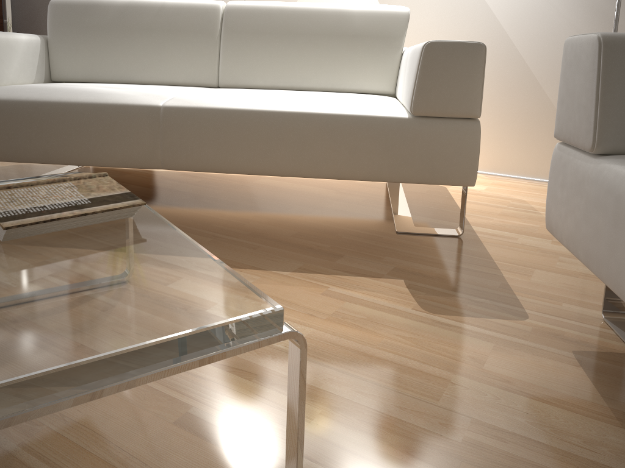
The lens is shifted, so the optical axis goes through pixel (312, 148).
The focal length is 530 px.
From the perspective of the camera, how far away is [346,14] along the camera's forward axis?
6.75 ft

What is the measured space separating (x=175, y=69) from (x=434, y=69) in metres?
1.10

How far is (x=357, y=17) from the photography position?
6.73ft

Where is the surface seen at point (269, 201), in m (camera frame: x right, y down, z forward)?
(-0.16, 0.19, 1.95)

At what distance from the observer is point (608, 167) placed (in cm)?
83

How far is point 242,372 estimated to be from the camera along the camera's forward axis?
0.89 meters

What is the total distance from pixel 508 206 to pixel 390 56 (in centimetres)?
71

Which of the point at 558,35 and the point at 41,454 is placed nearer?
the point at 41,454

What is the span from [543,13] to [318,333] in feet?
6.32

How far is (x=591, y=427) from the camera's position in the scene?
78 cm

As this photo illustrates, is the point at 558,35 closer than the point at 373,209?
No

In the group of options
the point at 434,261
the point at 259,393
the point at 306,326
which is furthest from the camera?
the point at 434,261

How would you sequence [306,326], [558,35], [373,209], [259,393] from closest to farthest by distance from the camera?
[259,393]
[306,326]
[373,209]
[558,35]

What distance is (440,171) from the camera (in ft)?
4.76

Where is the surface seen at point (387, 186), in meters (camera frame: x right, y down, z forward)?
(0.32, 0.16, 2.25)

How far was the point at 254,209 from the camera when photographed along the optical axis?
1842 millimetres

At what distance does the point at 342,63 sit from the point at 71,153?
1.00 metres

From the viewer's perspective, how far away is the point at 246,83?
207 centimetres

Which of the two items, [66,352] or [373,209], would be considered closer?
[66,352]

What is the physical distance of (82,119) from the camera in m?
1.52

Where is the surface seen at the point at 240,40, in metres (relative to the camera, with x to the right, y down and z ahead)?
(-0.28, -0.42, 2.07)

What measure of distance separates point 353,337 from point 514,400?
0.30 metres

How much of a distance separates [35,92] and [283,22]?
3.00 feet
